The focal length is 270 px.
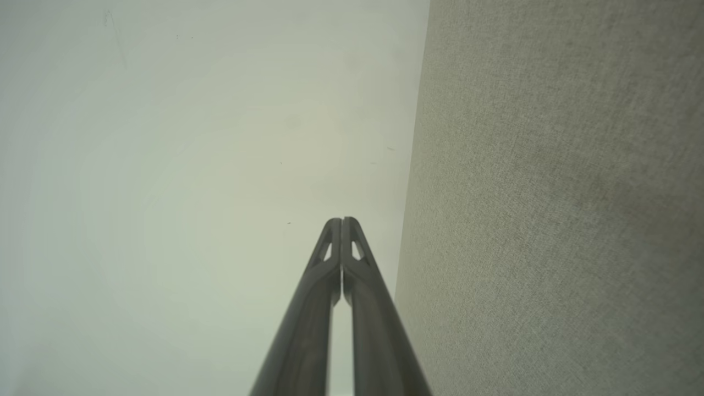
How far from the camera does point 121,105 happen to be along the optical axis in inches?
12.58

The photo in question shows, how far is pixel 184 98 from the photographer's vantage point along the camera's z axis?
331 millimetres

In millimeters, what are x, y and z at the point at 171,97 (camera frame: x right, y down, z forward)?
(-223, -151, 326)

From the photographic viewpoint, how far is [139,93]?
1.050ft

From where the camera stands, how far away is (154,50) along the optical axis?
31.1 centimetres

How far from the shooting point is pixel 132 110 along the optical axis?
1.061ft

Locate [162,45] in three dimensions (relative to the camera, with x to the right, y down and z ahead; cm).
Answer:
(-22.8, -20.7, 31.2)

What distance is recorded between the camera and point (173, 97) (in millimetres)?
326

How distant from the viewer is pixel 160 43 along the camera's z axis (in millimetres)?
311

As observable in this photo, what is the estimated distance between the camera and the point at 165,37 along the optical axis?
12.30 inches

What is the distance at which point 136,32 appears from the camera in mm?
310
